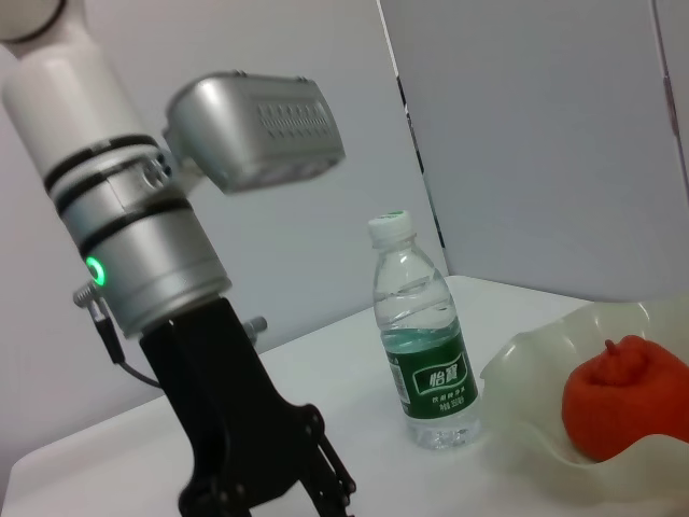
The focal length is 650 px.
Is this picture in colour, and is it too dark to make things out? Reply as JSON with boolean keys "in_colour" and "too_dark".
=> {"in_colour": true, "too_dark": false}
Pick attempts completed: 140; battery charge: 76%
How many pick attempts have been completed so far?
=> 140 pick attempts
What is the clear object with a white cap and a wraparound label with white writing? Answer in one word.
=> Bottle
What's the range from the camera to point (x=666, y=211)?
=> 572 millimeters
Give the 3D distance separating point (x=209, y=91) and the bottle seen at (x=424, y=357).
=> 253 millimeters
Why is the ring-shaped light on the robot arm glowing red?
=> The ring-shaped light is actually glowing green, not red.
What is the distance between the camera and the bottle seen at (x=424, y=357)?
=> 470 millimeters
